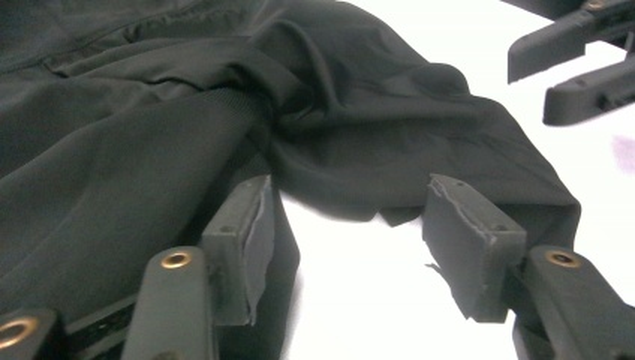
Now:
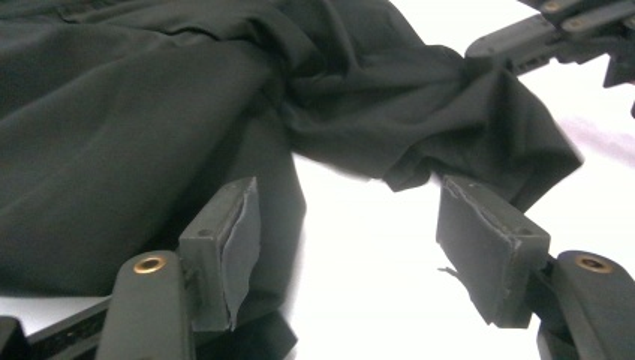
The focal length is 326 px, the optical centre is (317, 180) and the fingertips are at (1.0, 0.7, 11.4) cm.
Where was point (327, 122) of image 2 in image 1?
[316, 157]
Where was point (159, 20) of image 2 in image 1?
[142, 69]
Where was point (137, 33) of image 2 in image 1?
[120, 85]
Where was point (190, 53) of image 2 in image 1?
[171, 107]
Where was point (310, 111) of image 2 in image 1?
[299, 147]
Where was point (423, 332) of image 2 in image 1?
out of view
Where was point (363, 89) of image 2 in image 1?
[348, 123]
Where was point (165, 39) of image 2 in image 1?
[148, 90]
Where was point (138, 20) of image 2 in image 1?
[122, 69]
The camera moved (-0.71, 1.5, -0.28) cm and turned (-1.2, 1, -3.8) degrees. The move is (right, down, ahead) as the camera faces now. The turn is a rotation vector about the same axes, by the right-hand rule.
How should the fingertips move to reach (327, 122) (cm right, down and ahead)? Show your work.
Same point in image 1: (316, 157)
Lens distortion: small
Corrected for the turn = (316, 157) rotated by (1.2, -1, 3.8) degrees = (312, 150)
Parallax in y = 150 - 122 = 28 px
Pixels from centre = 150 - 180 = -30 px
Depth = (focal length * move down - pixels from centre * move ahead) / parallax = (326 * 1.5 - (-30) * (-0.28)) / 28 = (489 - 8.4) / 28 = 480.6 / 28 = 17.2 cm
Right of the camera = (x - centre x) * depth / focal length = (327 - 317) * 17.2 / 326 = 0.5 cm
Down from the camera = (y - centre y) * depth / focal length = (122 - 180) * 17.2 / 326 = -3.1 cm
Offset = (right, down, depth) - fingertips = (0.5, -3.1, 17.2) - (1.0, 0.7, 11.4) = (-0.5, -3.8, 5.8) cm
Would closing now pinch that exact spot? no
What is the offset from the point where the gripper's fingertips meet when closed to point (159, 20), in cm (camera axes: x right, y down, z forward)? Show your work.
Same point in image 1: (142, 69)
Lens distortion: small
Corrected for the turn = (142, 69) rotated by (1.2, -1, 3.8) degrees = (141, 48)
Parallax in y = 48 - 20 = 28 px
Pixels from centre = 48 - 180 = -132 px
Depth = (focal length * move down - pixels from centre * move ahead) / parallax = (326 * 1.5 - (-132) * (-0.28)) / 28 = (489 - 36.96) / 28 = 452.04 / 28 = 16.1 cm
Right of the camera = (x - centre x) * depth / focal length = (159 - 317) * 16.1 / 326 = -7.8 cm
Down from the camera = (y - centre y) * depth / focal length = (20 - 180) * 16.1 / 326 = -7.9 cm
Offset = (right, down, depth) - fingertips = (-7.8, -7.9, 16.1) - (1.0, 0.7, 11.4) = (-8.8, -8.6, 4.7) cm
Would closing now pinch that exact spot? no
